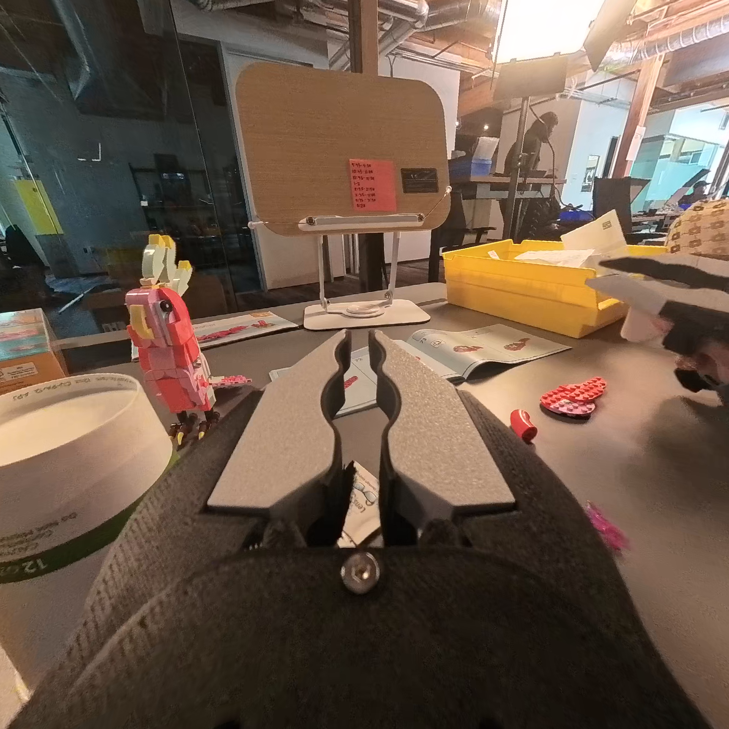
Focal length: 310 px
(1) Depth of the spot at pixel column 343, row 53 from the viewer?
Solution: around 345.9 centimetres
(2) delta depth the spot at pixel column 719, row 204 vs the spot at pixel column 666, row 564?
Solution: around 34.1 centimetres
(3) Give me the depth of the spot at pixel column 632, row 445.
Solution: around 24.4 centimetres
